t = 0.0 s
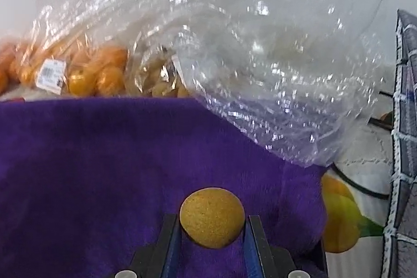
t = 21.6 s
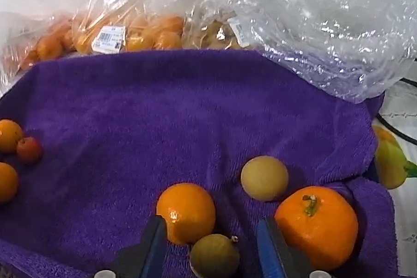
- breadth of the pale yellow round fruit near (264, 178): 0.027 m
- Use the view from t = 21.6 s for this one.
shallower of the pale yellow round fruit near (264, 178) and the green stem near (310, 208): The green stem
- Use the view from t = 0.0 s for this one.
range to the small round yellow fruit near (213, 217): 0.108 m
